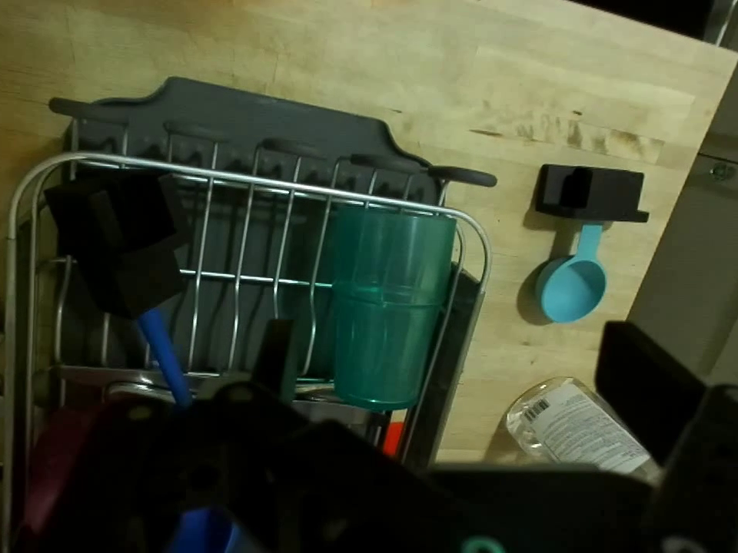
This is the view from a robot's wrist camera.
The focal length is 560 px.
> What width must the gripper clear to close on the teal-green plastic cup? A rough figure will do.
3 in
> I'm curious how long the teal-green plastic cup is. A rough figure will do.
6 in
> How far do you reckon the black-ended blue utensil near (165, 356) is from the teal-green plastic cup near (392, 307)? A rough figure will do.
6 in
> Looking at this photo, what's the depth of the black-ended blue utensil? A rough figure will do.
15 in
